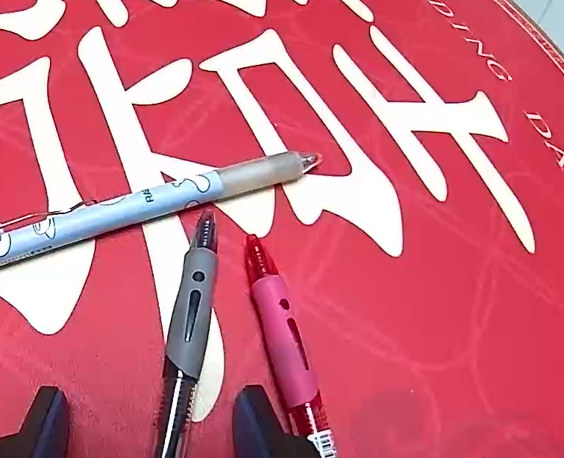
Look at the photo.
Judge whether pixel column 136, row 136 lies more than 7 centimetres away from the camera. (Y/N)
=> Y.
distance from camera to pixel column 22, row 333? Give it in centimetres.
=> 11.7 centimetres.
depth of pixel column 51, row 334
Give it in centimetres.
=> 11.9 centimetres.
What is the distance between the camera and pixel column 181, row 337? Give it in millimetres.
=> 121 millimetres.
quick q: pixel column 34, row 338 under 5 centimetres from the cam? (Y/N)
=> N.
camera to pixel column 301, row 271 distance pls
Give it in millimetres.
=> 153 millimetres.
